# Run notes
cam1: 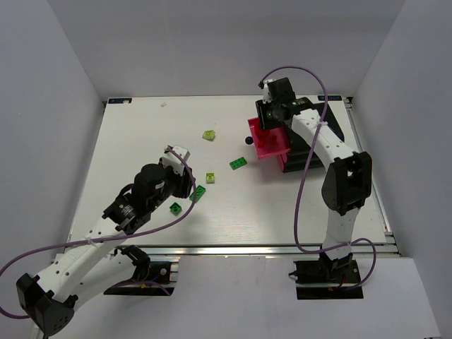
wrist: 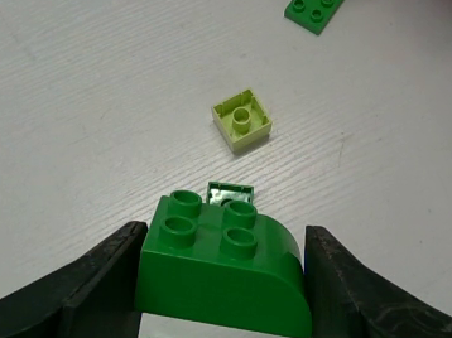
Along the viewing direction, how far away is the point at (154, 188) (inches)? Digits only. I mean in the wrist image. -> 14.1
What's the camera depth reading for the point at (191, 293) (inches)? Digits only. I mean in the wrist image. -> 4.8
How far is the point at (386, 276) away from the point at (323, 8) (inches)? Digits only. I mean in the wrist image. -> 8.3
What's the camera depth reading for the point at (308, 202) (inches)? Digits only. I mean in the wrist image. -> 13.9
